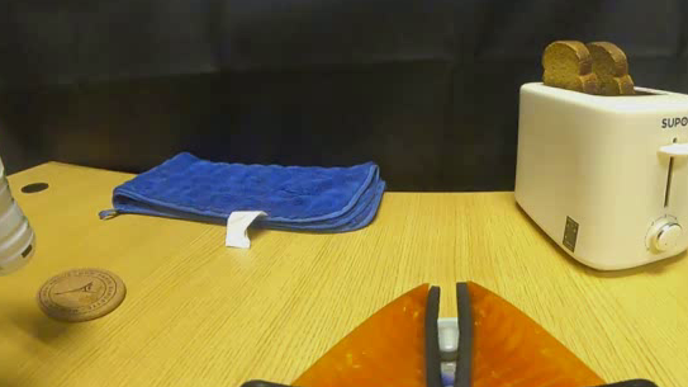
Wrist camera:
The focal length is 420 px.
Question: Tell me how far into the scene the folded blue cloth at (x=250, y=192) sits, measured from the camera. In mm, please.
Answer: 501

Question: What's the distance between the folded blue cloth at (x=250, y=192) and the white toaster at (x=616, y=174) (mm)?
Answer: 405

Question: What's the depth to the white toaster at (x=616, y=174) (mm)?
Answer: 248

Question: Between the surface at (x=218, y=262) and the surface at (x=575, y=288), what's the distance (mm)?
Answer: 323

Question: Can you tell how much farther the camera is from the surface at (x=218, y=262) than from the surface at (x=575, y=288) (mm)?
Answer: 111

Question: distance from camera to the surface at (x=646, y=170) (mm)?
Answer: 235

